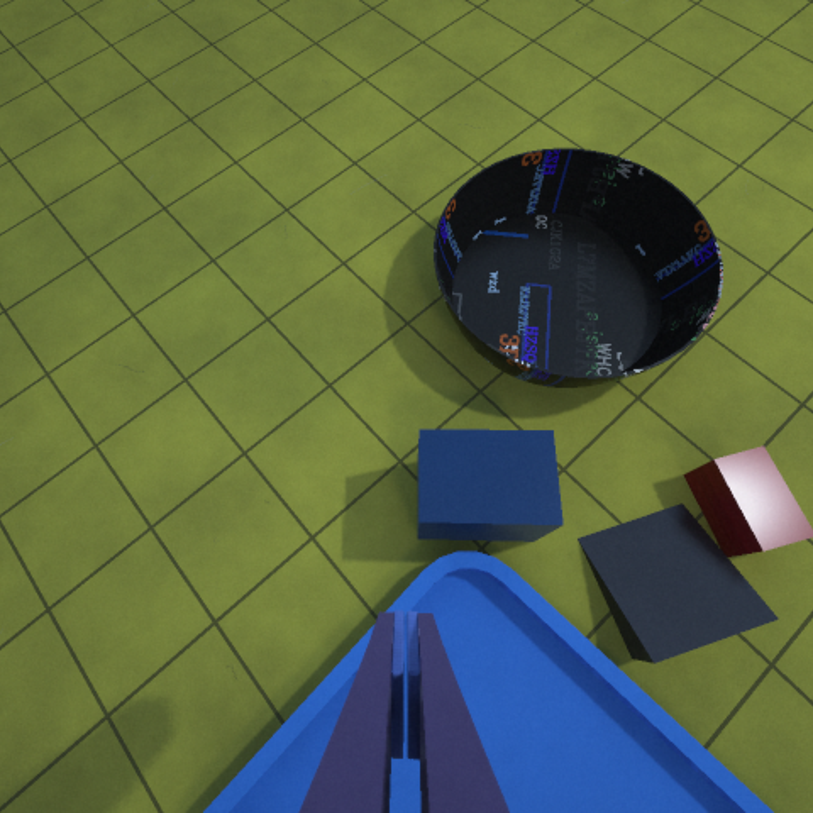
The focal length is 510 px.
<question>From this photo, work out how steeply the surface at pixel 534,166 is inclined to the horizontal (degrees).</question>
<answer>76</answer>
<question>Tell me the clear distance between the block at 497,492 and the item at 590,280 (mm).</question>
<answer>32</answer>
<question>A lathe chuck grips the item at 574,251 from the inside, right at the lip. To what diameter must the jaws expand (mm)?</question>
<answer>141</answer>
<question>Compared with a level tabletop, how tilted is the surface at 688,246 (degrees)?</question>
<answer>73</answer>
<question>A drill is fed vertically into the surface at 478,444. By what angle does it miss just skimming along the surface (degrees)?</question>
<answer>90</answer>
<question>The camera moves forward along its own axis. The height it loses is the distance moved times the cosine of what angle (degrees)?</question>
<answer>22</answer>
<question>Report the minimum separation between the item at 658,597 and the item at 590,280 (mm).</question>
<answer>66</answer>
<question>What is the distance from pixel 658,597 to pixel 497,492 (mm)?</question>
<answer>89</answer>
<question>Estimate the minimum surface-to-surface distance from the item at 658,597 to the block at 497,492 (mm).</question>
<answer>21</answer>
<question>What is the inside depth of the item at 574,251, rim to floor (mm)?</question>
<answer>36</answer>
